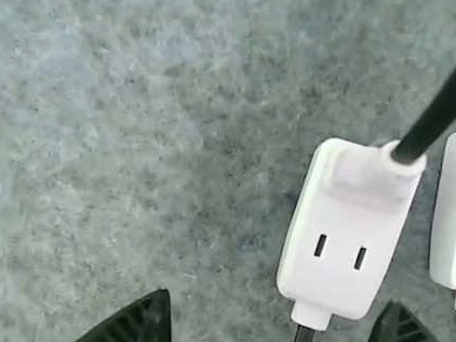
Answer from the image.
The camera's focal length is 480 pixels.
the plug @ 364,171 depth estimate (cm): 12.3
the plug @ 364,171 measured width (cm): 3.1
